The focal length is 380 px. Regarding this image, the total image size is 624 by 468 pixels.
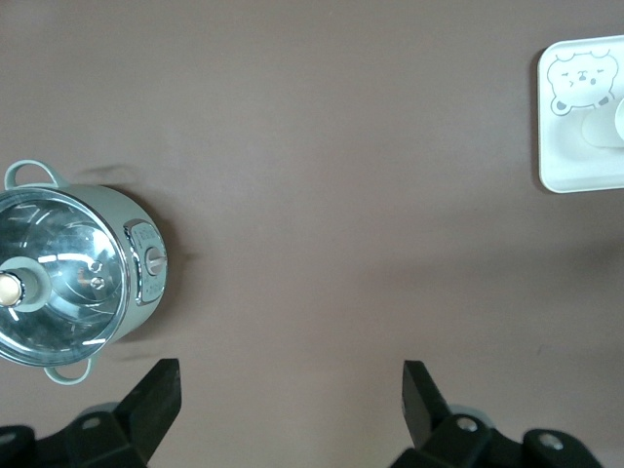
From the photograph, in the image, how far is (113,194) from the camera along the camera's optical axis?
55.4 cm

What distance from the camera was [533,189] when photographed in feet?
1.922

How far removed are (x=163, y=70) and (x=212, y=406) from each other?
559 mm

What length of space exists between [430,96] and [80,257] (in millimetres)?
578

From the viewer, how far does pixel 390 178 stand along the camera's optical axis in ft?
1.944

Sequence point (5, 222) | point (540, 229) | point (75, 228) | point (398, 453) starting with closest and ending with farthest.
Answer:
point (5, 222) < point (75, 228) < point (540, 229) < point (398, 453)

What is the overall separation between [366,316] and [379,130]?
29.8 centimetres

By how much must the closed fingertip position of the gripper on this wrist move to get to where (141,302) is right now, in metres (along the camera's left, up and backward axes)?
(0.232, -0.028, -0.361)

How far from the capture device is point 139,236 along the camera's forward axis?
20.51 inches

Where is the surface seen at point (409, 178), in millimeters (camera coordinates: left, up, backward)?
(-147, 93, -591)

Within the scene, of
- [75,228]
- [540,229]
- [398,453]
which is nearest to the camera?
[75,228]

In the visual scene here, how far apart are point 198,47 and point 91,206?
0.292 metres

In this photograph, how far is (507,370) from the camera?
62.2cm

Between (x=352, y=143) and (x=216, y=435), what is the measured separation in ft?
1.794

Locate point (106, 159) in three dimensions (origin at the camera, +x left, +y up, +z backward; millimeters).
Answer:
(336, 127, -606)

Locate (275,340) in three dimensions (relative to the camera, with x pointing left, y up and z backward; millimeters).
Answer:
(66, -171, -631)

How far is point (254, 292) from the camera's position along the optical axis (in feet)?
2.043

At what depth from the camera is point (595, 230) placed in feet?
1.935

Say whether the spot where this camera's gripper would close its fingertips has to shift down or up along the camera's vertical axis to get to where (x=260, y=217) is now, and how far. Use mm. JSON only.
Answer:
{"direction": "up", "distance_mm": 95}

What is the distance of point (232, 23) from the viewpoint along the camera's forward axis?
57.3 cm

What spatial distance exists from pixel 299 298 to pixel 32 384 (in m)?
0.498

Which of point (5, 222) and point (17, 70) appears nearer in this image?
point (5, 222)

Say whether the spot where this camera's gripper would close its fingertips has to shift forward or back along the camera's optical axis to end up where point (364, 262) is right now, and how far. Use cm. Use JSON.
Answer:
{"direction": "forward", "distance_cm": 44.5}

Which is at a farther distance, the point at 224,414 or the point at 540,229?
the point at 224,414

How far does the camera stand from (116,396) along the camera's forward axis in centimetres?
65.4

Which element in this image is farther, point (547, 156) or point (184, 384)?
point (184, 384)

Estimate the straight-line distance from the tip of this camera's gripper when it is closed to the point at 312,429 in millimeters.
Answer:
552
